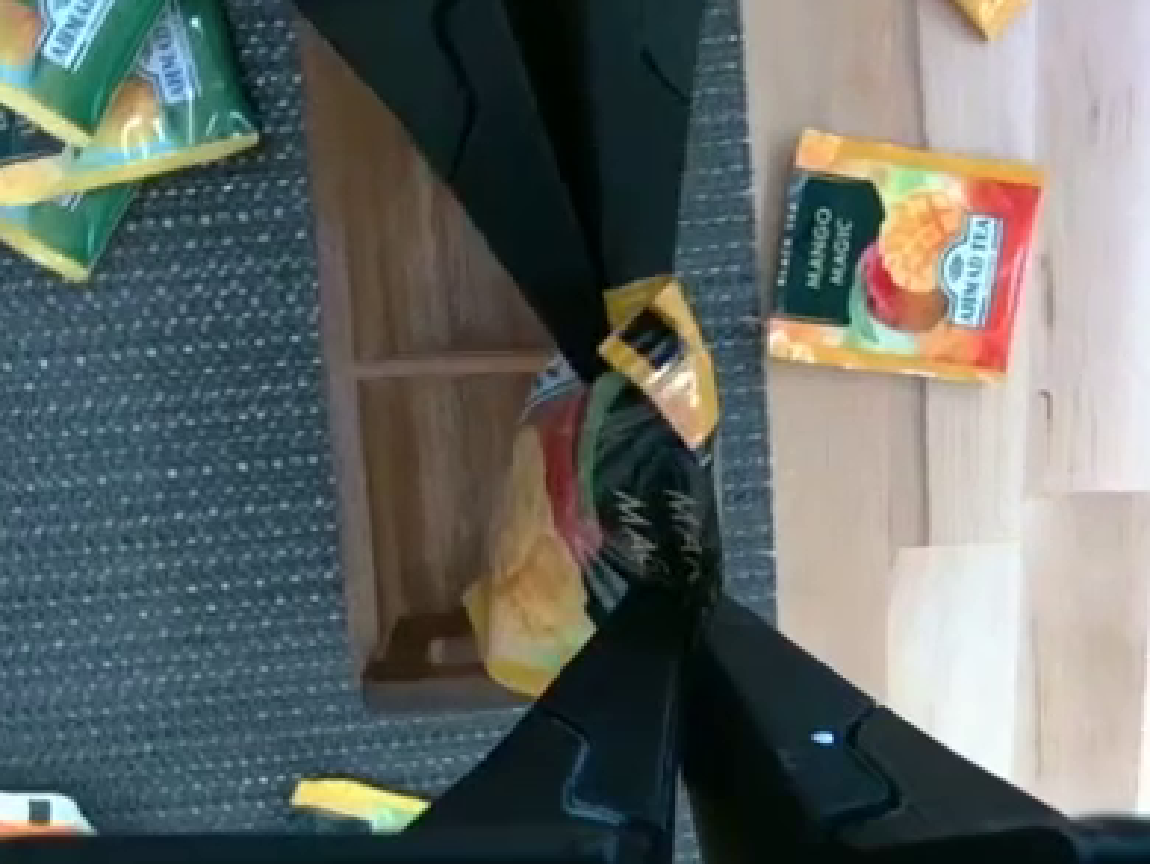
Prompt: Which image half, right or left, should the arm drop a lid in so it is on the other side from the yellow tea sachet near (912, 222)?
Response: left

Prompt: Suppose the robot is aiming for the green sachet near (28, 19) but is positioned above the yellow tea sachet near (912, 222) by mistake. To fix this, should it move left or right?
Response: left

Prompt: Suppose the green sachet near (28, 19) gets nudged to the right in the picture; would it end up more centred?
Response: yes

